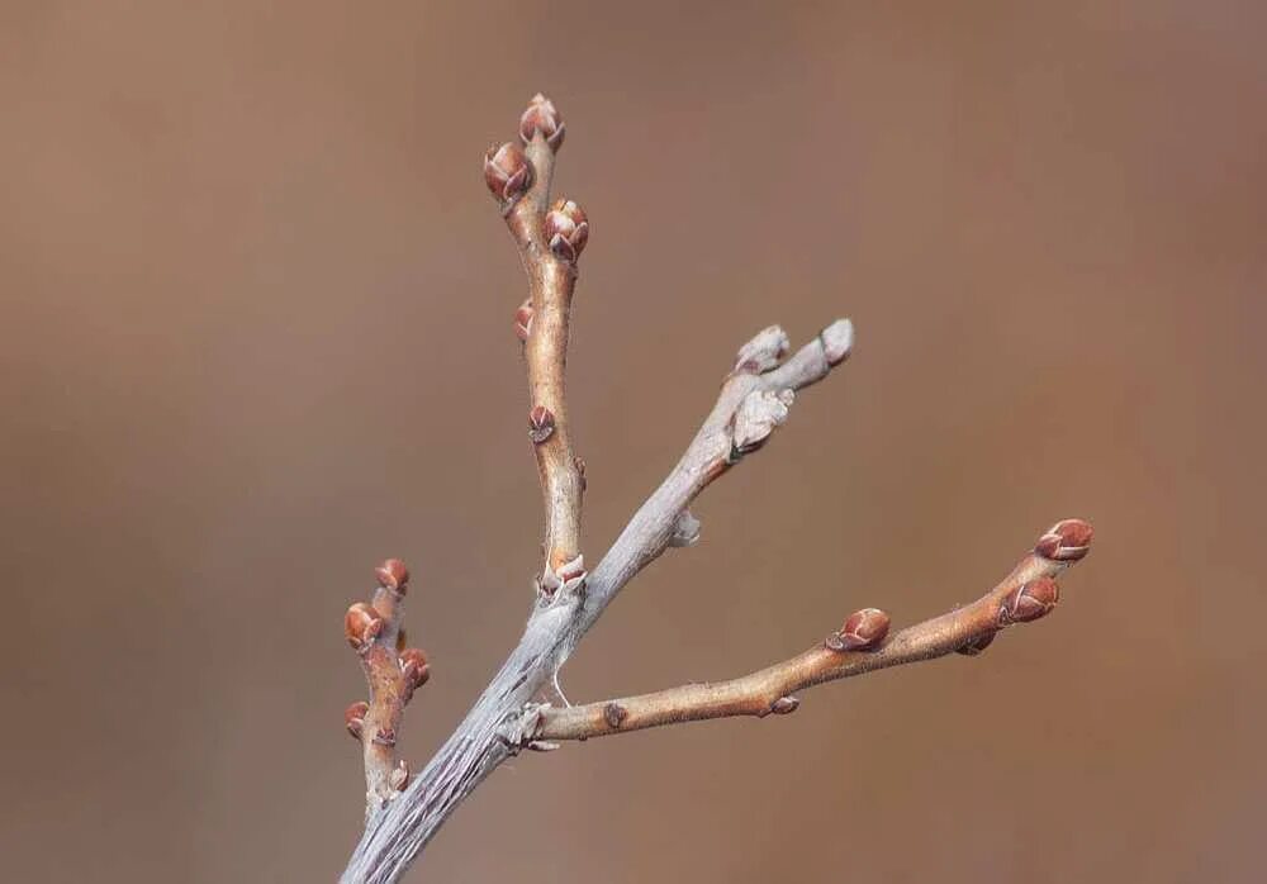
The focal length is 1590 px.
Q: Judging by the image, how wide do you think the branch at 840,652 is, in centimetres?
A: 0.3 centimetres
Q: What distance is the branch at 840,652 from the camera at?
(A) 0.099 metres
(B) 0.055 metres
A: A
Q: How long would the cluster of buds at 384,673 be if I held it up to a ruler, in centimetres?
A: 1.6 centimetres
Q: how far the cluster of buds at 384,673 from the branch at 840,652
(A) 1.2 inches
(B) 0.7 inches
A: A
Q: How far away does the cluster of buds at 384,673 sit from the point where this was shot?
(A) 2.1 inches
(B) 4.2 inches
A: B
